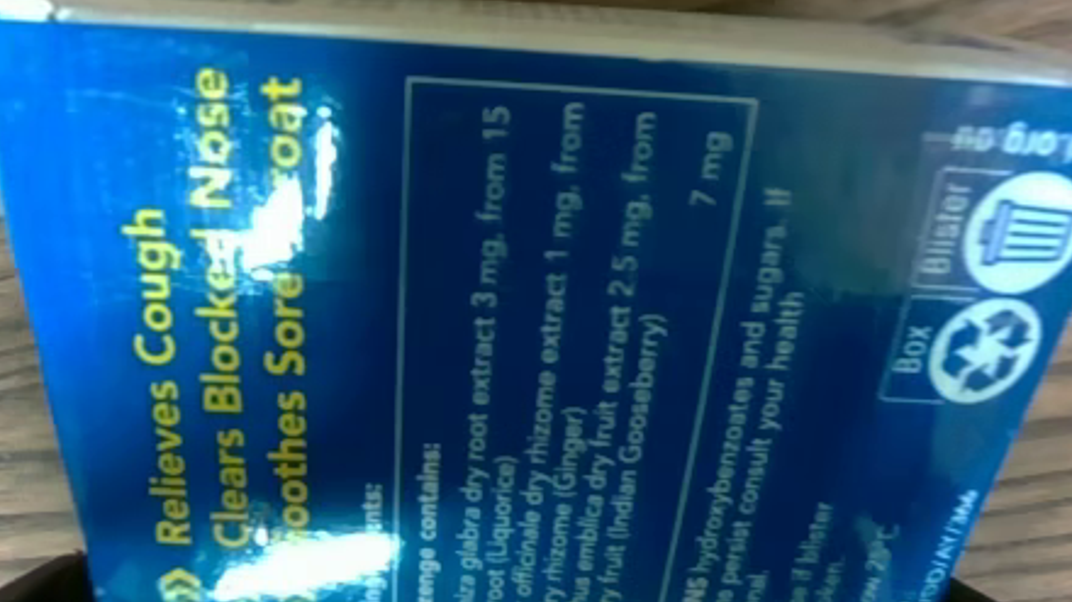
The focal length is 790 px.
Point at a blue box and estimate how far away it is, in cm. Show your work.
Pixel: (549, 303)
Edge pixels: (41, 366), (1038, 381)
Span in the image = √((1038 − 41)² + (381 − 366)²) = 997 px
True span ≈ 7.7 cm
Distance from the camera = focal length × true span ÷ span in the image = 790 × 7.7 ÷ 997 = 6.1 cm
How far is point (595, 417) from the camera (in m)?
0.062
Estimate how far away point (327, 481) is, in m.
0.064
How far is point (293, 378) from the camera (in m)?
0.061
